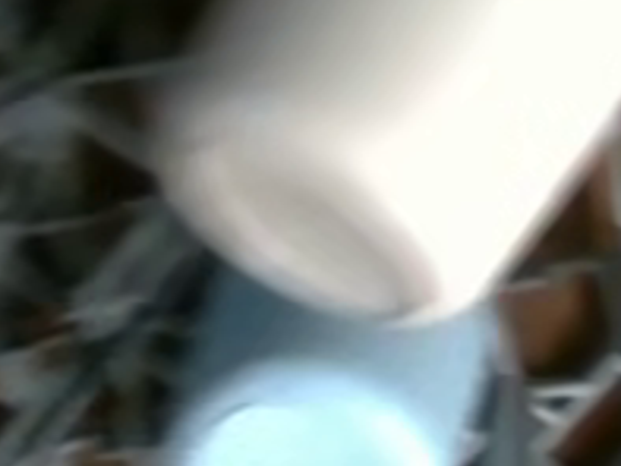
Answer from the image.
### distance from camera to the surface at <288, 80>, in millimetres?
It's 148mm away.

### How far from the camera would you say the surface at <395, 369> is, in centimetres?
About 20.4cm.

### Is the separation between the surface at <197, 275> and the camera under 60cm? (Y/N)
Y

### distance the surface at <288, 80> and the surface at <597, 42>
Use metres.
approx 0.047m

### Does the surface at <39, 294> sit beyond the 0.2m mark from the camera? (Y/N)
Y

